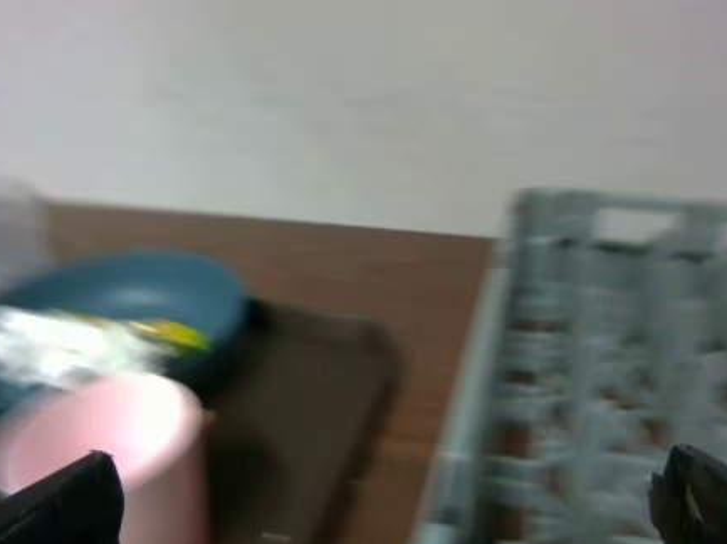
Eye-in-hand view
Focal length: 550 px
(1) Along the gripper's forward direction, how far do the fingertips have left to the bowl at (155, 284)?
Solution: 35.2 centimeters
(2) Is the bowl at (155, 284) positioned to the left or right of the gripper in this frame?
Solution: left
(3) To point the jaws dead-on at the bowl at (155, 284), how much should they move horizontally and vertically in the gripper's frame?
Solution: left by 19.3 centimeters, down by 10.9 centimeters
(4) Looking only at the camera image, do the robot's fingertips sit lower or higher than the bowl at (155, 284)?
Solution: lower
